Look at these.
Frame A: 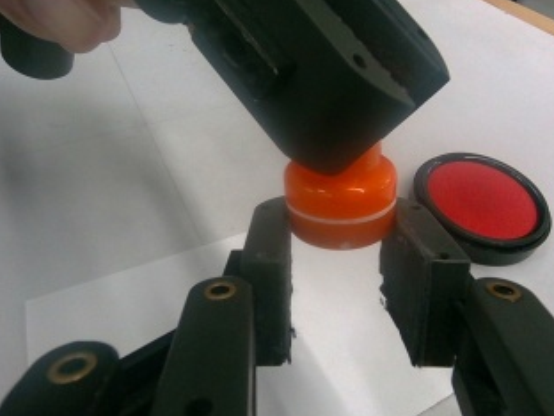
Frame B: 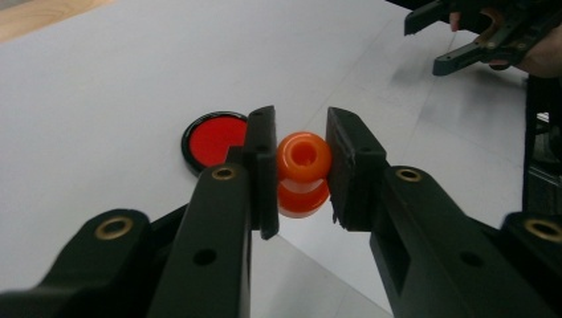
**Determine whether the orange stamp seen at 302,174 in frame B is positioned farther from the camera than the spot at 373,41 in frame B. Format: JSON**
{"answer": false}

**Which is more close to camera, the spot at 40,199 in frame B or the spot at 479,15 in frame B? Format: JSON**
{"answer": "spot at 40,199 in frame B"}

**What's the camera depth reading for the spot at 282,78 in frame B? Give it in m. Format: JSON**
{"answer_m": 0.310}

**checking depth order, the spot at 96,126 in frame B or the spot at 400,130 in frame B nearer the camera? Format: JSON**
{"answer": "spot at 96,126 in frame B"}

